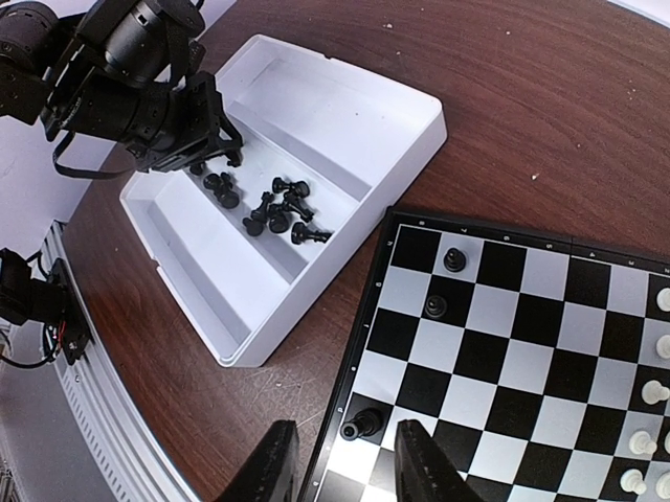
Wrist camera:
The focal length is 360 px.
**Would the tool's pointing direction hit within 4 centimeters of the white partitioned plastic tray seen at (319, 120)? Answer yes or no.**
No.

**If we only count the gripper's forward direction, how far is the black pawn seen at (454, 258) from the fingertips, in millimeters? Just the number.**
141

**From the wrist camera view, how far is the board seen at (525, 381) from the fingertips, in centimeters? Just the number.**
16

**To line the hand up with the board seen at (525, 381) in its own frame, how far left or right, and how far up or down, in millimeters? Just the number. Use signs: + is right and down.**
[117, 71]

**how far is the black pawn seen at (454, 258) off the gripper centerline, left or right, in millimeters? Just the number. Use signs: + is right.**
73

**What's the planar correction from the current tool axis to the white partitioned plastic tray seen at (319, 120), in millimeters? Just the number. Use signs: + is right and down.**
[-24, -67]

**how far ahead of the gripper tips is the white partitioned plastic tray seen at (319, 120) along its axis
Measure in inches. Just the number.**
12

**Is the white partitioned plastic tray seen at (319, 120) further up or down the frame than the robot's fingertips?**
Up.

